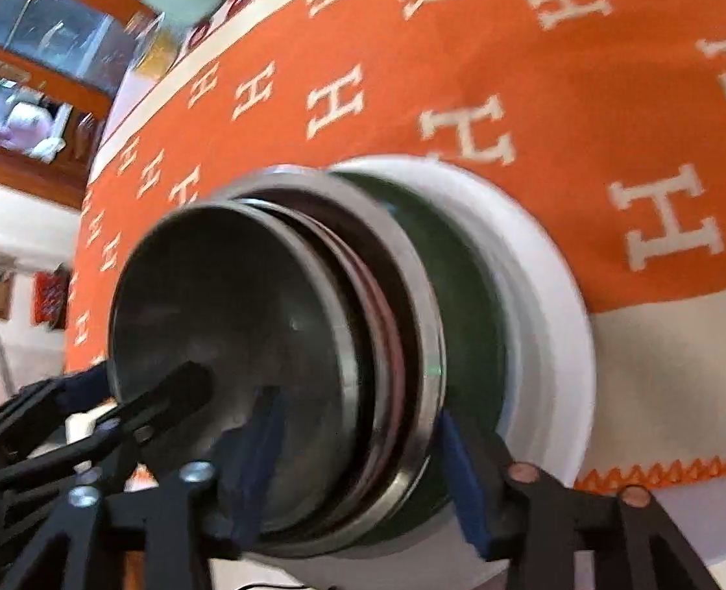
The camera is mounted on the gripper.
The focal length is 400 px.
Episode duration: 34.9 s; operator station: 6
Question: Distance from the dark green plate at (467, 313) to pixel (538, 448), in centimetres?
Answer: 5.9

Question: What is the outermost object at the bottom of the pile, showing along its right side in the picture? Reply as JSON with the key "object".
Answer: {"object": "white plate"}

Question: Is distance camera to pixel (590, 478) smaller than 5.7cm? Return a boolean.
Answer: false

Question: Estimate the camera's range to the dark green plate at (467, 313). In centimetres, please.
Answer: 13.5

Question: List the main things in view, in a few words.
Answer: Stacked bowls and plates, patterned cloth, black gripper

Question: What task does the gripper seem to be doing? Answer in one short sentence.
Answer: It seems to be stacking or picking up dishes on a table.

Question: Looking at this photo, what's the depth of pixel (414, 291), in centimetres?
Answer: 10.8

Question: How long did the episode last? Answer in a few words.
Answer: 34.9 seconds

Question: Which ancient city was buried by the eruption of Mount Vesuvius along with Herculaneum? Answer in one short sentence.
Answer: The city of Pompeii was buried by the eruption in AD 79.

